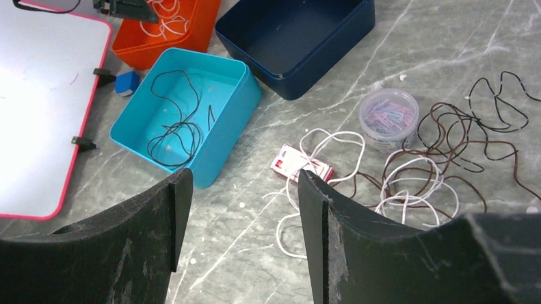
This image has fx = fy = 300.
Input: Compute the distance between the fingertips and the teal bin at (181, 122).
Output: roughly 36.1cm
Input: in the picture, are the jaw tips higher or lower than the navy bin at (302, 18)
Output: lower
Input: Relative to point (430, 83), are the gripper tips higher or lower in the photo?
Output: lower
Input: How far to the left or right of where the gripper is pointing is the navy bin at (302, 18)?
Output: right by 8.2cm
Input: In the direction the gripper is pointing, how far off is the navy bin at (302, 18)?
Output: roughly 39.2cm
